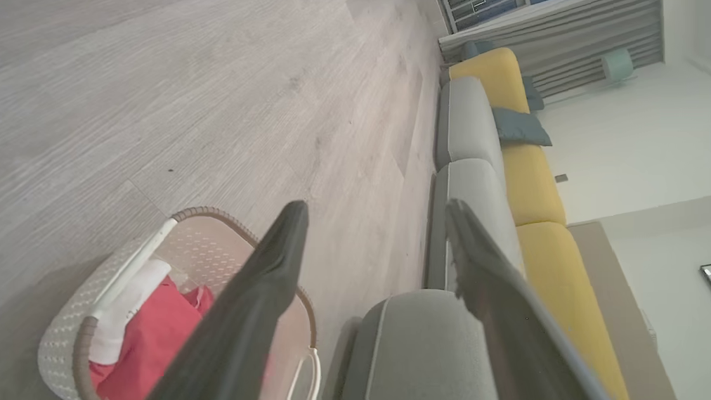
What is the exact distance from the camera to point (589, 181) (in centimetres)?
268.8

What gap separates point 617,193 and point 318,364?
286.0 cm

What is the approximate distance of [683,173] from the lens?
2.313 meters

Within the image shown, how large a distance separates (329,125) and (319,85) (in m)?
0.133

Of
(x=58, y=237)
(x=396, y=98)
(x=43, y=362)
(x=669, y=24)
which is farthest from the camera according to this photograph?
(x=669, y=24)

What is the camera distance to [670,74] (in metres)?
3.151

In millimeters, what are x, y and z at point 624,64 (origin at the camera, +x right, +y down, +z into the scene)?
(2823, -1414, 3202)

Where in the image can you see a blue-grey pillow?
(518,126)

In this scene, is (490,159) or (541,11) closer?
(490,159)

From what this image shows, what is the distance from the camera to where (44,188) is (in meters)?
0.433

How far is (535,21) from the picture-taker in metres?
3.304

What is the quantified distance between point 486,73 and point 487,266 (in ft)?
10.680

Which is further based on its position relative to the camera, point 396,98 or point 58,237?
point 396,98

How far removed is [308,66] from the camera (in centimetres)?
104.5

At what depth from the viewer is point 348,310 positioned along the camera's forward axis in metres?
0.942

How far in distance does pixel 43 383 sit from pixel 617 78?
4.520 meters

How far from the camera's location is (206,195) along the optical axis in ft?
2.076

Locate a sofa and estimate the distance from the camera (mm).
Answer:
[473,130], 2131 mm

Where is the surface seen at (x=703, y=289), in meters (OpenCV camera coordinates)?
(2.265, 0.603, 2.022)
